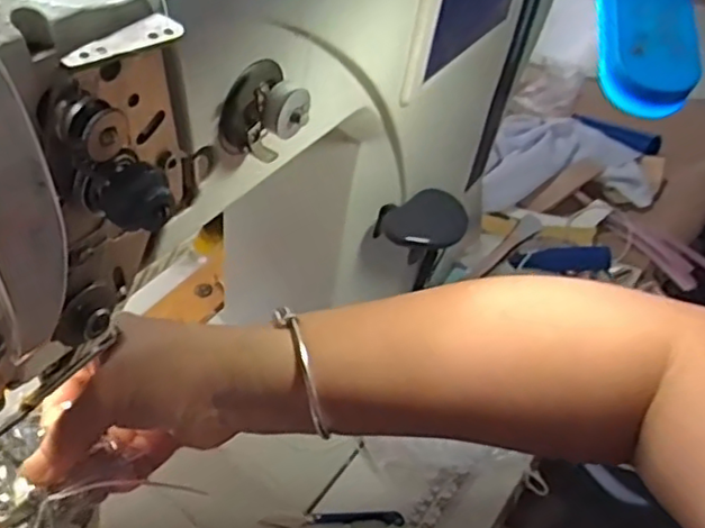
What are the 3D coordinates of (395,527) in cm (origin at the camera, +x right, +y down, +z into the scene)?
(2.9, 18.7, 52.1)

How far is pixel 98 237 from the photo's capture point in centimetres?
24.5

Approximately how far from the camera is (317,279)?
513mm

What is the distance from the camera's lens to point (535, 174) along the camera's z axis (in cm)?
82.7

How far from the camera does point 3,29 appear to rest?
0.190 meters

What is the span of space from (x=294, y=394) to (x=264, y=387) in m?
0.013

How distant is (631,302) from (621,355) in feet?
0.120

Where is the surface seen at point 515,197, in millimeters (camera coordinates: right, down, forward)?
(178, -74, 813)

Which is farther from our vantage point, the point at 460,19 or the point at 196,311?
the point at 196,311

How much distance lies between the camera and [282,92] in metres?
0.280

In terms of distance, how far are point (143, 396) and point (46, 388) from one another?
4.5 cm

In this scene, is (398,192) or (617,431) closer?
(617,431)

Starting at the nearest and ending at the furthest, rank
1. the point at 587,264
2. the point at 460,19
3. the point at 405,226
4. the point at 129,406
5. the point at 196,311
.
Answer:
the point at 129,406 < the point at 460,19 < the point at 405,226 < the point at 196,311 < the point at 587,264

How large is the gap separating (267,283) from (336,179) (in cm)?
13.4

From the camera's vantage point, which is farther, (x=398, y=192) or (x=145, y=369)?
(x=398, y=192)

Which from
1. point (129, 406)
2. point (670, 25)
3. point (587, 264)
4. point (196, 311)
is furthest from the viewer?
point (587, 264)

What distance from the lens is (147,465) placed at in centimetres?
35.4

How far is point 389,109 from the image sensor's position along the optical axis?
15.65 inches

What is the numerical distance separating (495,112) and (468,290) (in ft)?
0.925

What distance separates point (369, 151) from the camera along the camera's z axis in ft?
1.431

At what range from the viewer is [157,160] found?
0.839 ft

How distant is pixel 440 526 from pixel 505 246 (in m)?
0.323

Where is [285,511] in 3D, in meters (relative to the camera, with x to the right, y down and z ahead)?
(-0.050, 0.182, 0.531)
